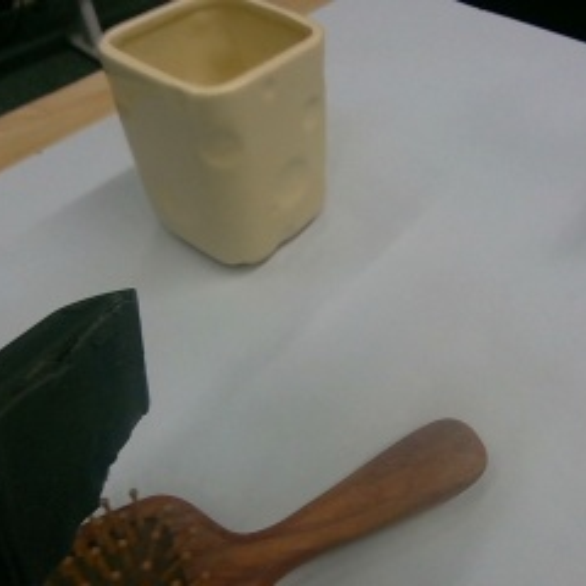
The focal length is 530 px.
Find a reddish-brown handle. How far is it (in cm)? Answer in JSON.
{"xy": [430, 467], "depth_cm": 21.1}
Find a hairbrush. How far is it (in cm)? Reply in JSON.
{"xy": [152, 543], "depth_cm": 19.0}
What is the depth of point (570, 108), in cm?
41.1
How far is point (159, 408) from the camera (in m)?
0.245
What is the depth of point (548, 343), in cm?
27.3
